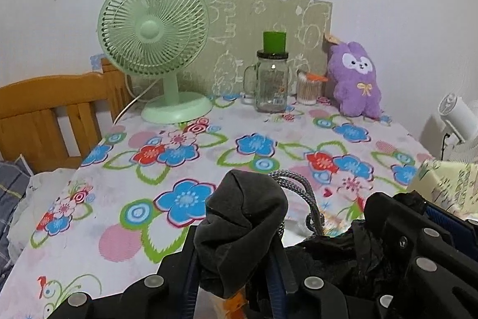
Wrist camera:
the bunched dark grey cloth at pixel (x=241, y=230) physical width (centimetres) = 3.0
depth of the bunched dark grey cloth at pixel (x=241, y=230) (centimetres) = 10.1
